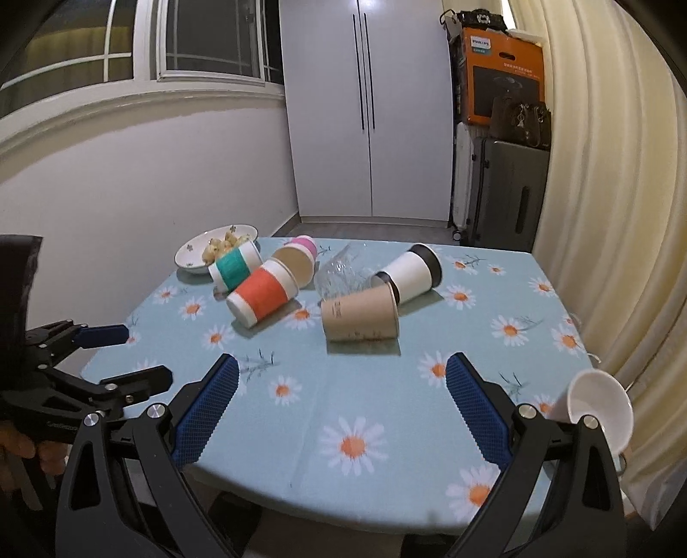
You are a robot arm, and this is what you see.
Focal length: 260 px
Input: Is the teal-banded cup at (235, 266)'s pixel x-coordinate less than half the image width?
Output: Yes.
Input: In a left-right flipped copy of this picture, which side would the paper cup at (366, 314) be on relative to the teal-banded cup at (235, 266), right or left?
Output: Left.
